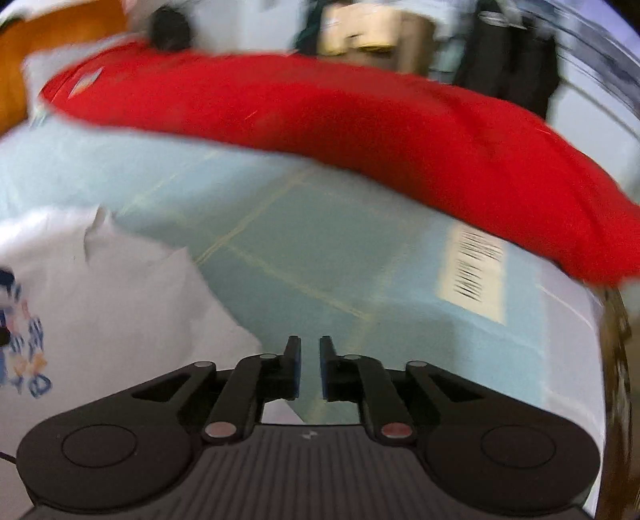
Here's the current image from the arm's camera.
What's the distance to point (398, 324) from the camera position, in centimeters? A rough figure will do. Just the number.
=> 23
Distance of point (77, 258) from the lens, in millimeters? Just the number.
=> 238
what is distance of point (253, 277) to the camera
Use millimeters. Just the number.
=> 247
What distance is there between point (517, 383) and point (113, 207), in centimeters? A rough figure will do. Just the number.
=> 46
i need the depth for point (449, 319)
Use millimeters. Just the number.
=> 238
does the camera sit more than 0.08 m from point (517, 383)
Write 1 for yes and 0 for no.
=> 1
